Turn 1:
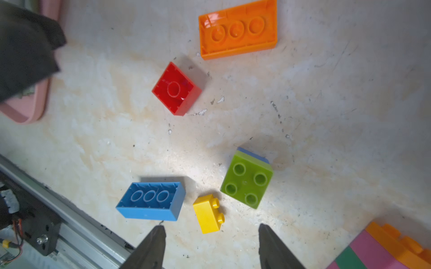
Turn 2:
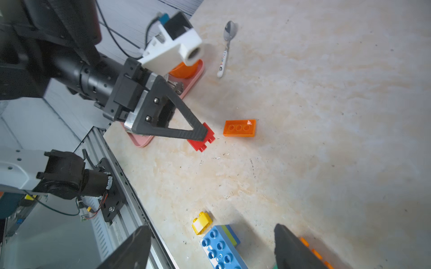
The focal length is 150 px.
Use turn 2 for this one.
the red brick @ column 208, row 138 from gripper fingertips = 4 in
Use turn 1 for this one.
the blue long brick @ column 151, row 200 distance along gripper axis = 2 in
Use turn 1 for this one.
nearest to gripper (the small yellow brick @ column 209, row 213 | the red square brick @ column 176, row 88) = the small yellow brick
